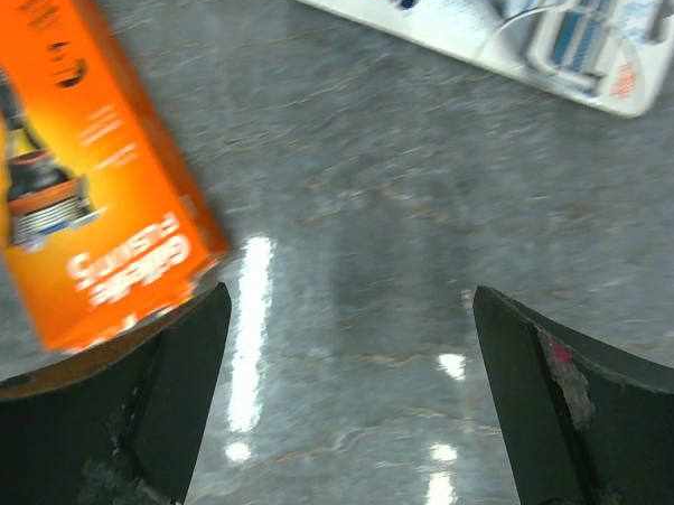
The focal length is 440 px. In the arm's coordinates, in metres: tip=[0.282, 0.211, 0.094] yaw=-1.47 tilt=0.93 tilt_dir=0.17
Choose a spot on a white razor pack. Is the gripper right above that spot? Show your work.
White razor pack: at (590, 35)
Spot straight below the gripper: (366, 286)
Error right in the picture ≈ 0.107 m
Error up in the picture ≈ 0.118 m
Picture right, in the arm's axes = (cos(yaw), sin(yaw)) = (cos(-1.47), sin(-1.47)) = (0.101, -0.995)
Picture up, in the arm's axes = (-sin(yaw), cos(yaw)) = (0.995, 0.101)
Move = error right × picture right + error up × picture up = 0.107 × (0.101, -0.995) + 0.118 × (0.995, 0.101) = (0.128, -0.095) m
New position = tip + move = (0.282, 0.211) + (0.128, -0.095) = (0.410, 0.116) m
Length of the move = √(0.128² + (-0.095)²) = 0.159 m
Lined up (within 0.02 m)? 0.159 ≥ 0.02, so no
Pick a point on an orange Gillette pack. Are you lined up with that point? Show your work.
Orange Gillette pack: at (110, 236)
Spot straight below the gripper: (366, 286)
Error right in the picture ≈ -0.127 m
Error up in the picture ≈ 0.025 m
Picture right, in the arm's axes = (cos(yaw), sin(yaw)) = (cos(-1.47), sin(-1.47)) = (0.101, -0.995)
Picture up, in the arm's axes = (-sin(yaw), cos(yaw)) = (0.995, 0.101)
Move = error right × picture right + error up × picture up = -0.127 × (0.101, -0.995) + 0.025 × (0.995, 0.101) = (0.012, 0.129) m
New position = tip + move = (0.282, 0.211) + (0.012, 0.129) = (0.294, 0.340) m
Length of the move = √(0.012² + 0.129²) = 0.130 m
Lined up (within 0.02 m)? 0.130 ≥ 0.02, so no
